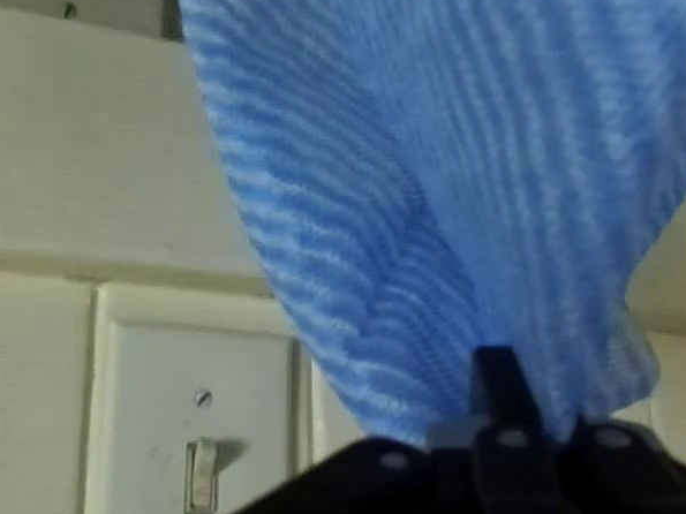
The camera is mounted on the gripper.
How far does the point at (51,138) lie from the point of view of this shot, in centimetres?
roughly 32.0 cm
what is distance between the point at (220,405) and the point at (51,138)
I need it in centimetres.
roughly 11.8 cm
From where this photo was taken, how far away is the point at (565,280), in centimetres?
roughly 15.8 cm
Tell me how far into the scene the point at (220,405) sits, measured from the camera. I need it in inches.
roughly 12.3 in
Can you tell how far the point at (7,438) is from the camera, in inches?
roughly 11.2 in
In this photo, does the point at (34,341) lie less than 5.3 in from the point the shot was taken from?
nope
